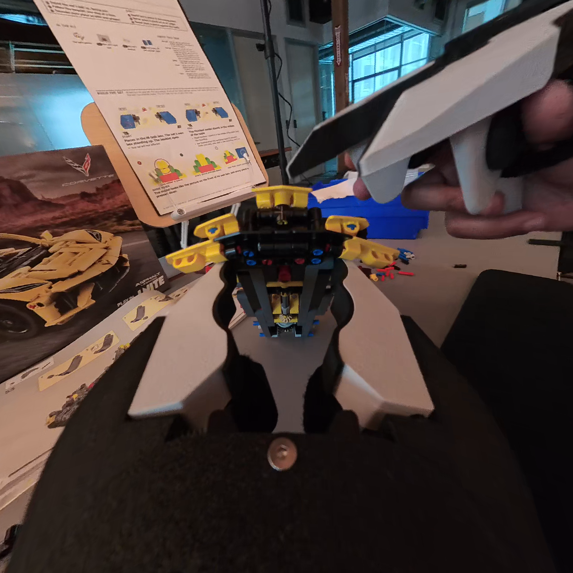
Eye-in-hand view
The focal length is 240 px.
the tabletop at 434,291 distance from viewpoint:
360 millimeters.
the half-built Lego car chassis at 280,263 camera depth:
125 millimeters.
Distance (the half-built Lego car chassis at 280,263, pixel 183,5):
4873 millimeters.
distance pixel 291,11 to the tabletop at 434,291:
6217 millimeters.
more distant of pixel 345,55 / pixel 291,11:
Pixel 291,11.
